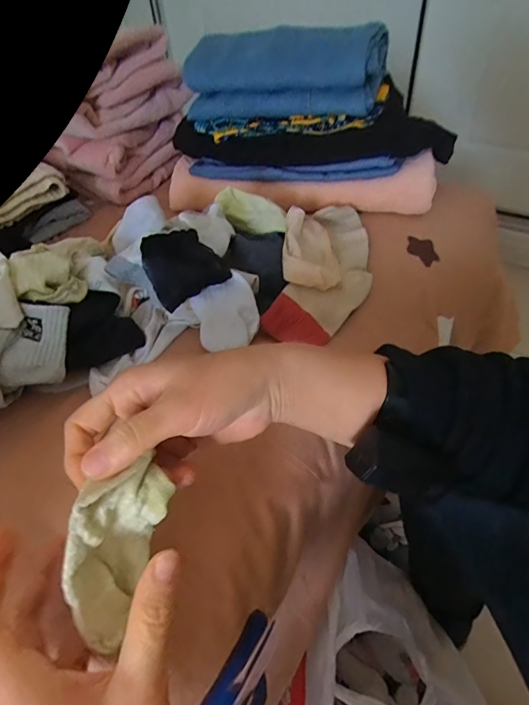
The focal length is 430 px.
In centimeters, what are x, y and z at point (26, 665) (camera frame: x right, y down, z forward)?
(-10.3, 13.5, 18.3)

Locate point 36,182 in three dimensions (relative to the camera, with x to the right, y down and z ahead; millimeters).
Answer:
(-290, -216, 541)

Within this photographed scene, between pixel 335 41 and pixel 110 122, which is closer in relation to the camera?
pixel 335 41

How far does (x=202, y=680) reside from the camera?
0.268 m

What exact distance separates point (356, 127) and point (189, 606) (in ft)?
1.660

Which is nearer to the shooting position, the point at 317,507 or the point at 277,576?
the point at 277,576

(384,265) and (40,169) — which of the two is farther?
(40,169)

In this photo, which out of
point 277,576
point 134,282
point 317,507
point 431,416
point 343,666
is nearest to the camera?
point 431,416

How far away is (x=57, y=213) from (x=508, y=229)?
1121 mm

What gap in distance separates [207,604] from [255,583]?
37 millimetres

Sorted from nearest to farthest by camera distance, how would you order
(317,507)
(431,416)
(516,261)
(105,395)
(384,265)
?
(105,395), (431,416), (317,507), (384,265), (516,261)

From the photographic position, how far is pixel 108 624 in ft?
0.685

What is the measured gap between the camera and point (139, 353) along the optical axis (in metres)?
0.391

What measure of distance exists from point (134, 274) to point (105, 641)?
0.287m

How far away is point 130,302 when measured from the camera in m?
0.401

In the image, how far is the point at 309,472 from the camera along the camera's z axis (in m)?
0.343

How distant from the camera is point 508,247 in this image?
47.30 inches

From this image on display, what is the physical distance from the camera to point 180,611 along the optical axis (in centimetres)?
27.5

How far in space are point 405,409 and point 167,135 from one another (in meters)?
0.567

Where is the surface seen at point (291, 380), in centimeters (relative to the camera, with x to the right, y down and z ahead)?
(1.7, 1.8, 27.0)

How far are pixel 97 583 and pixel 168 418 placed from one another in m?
0.090

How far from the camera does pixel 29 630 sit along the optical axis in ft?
0.755

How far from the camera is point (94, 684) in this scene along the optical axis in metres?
0.185
